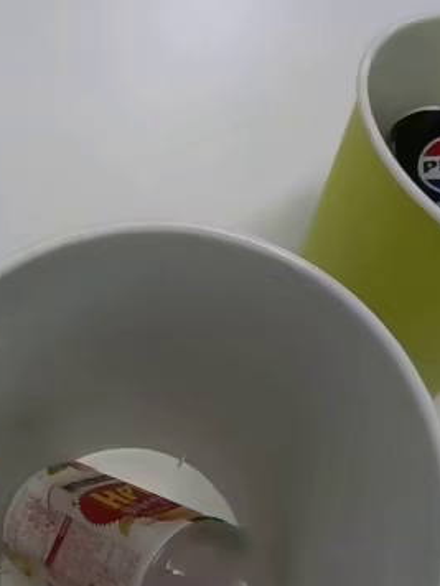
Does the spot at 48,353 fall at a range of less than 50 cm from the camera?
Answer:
yep
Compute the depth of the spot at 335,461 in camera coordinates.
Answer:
30 cm
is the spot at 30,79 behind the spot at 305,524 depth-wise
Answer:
yep
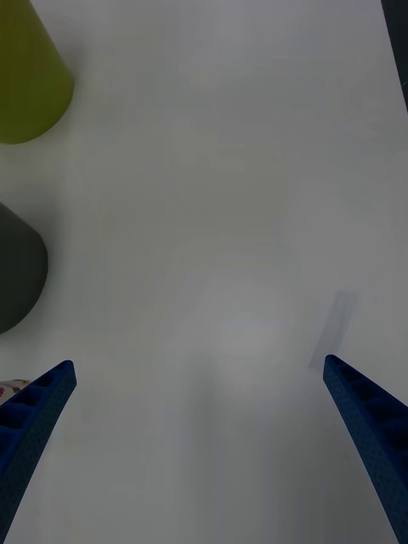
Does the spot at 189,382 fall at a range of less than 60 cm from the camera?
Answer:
yep
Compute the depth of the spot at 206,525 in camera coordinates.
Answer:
29 cm
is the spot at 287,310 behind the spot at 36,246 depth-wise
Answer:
nope
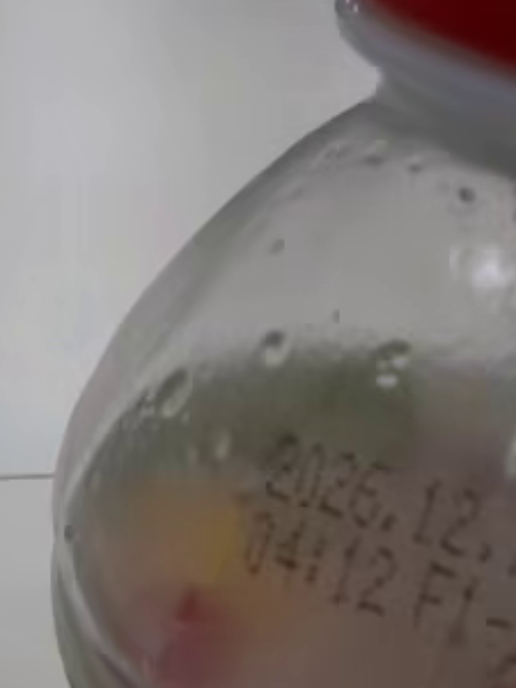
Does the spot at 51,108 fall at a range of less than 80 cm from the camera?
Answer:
yep
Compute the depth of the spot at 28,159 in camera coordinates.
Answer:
48 cm
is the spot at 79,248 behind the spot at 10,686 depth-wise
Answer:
yep
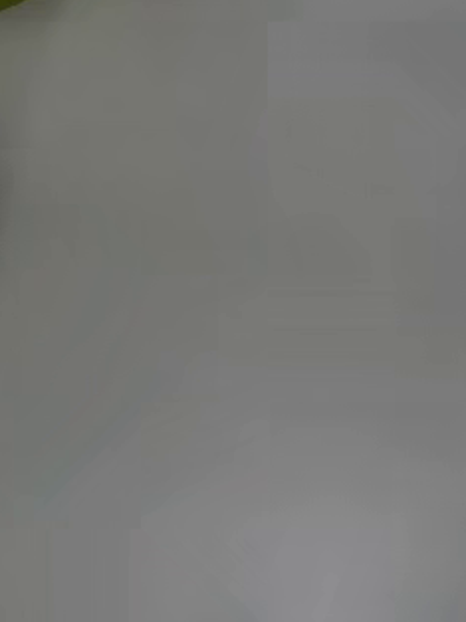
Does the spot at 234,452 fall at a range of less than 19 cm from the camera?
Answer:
nope
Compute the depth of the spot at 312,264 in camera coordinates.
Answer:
39 cm
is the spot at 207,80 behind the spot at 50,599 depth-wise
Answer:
yep
